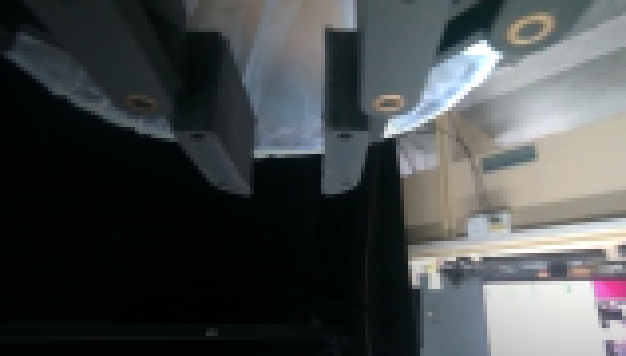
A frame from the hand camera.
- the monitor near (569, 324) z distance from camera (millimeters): 1454
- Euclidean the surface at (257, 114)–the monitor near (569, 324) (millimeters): 1715
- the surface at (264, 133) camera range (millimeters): 279
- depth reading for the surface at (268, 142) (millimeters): 279
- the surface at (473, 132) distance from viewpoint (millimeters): 1922
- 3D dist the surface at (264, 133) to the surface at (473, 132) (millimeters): 1871
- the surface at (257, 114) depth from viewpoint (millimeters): 279
